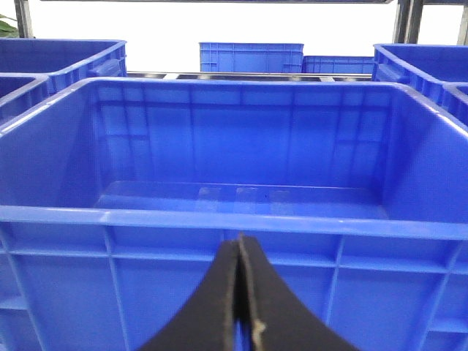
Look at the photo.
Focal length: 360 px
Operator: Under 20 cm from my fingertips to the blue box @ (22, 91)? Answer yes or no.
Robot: No.
